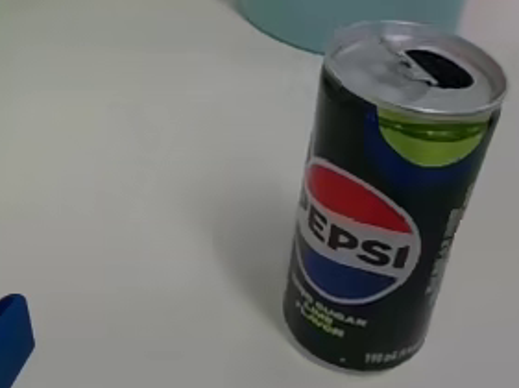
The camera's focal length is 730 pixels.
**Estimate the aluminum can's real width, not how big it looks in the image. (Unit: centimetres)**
4.8

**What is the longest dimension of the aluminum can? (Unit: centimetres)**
11.3

